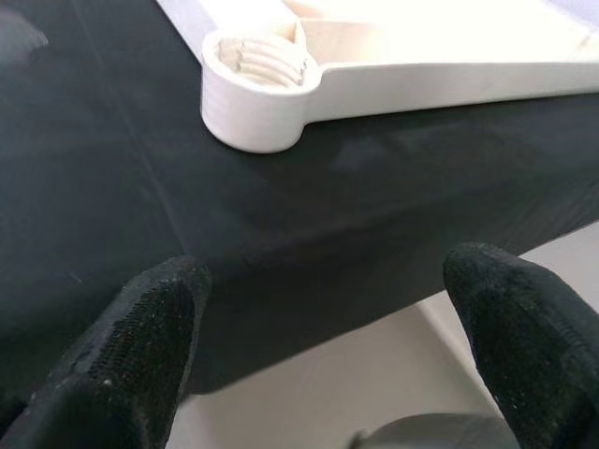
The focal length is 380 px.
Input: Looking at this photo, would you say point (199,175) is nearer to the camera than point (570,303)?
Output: no
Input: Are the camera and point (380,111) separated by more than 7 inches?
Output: yes
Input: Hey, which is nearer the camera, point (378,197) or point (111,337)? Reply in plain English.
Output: That's point (111,337).
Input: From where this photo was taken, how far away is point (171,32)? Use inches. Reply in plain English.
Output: Roughly 10.3 inches.
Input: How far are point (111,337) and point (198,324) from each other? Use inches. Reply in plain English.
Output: Just about 1.2 inches.
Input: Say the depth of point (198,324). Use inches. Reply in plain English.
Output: It's 3.6 inches away.
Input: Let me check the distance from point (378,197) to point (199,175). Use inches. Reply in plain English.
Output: Just about 3.8 inches.
